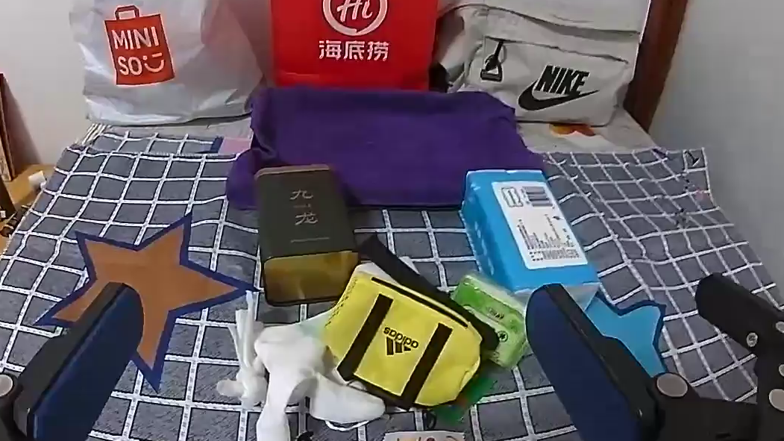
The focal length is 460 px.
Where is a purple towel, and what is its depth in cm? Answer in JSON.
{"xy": [399, 148], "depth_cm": 58.9}
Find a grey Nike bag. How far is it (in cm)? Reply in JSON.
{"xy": [560, 64], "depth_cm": 62.5}
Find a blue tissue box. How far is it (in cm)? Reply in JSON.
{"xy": [523, 242], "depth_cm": 37.5}
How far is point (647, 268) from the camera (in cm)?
40.6
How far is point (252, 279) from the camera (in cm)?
40.4
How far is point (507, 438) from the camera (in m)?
0.280
